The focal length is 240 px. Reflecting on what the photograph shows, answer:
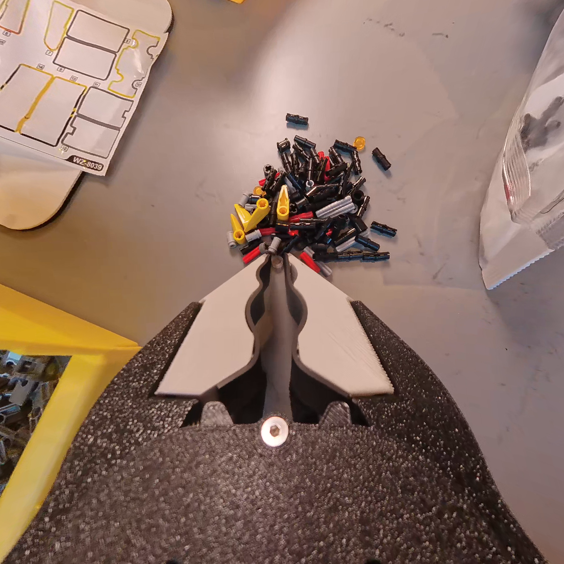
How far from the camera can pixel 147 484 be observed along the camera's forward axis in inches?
1.74

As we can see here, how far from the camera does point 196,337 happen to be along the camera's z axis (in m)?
0.080

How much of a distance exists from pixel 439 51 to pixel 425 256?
160mm

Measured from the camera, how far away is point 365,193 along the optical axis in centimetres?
16.0

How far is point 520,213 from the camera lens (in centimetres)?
11.2

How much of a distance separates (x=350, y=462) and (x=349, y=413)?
0.013 m

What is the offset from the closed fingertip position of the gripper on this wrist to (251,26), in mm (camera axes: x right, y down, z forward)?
(-25, -195, 41)

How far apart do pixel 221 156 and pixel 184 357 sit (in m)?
0.153

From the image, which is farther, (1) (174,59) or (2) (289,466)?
(1) (174,59)

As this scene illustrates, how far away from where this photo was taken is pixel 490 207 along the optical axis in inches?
5.37

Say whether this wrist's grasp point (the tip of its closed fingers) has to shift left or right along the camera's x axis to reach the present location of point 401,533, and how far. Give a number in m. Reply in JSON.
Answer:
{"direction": "right", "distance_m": 0.020}

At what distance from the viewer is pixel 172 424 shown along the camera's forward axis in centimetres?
5.7

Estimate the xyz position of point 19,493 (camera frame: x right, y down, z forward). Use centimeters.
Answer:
(-10.1, 8.2, 9.1)

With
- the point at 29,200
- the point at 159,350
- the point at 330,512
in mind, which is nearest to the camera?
the point at 330,512

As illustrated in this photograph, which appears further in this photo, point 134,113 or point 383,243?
point 134,113

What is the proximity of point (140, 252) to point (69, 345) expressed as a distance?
0.090 meters

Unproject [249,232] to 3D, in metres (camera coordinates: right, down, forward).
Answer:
(-0.021, -0.033, 0.155)

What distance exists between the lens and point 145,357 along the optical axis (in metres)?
0.073

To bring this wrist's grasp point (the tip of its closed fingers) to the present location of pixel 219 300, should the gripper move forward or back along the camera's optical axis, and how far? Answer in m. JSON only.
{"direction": "back", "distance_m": 0.056}

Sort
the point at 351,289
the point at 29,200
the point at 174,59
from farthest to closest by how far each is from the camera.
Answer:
1. the point at 174,59
2. the point at 29,200
3. the point at 351,289

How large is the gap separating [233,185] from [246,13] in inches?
6.16

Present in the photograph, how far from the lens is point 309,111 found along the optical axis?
0.576ft

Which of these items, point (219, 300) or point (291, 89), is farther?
point (291, 89)

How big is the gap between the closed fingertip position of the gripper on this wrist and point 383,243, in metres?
0.066

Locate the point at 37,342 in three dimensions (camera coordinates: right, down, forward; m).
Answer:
(-0.081, 0.020, 0.078)

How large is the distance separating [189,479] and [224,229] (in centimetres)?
14.1

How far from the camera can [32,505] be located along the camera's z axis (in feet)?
0.297
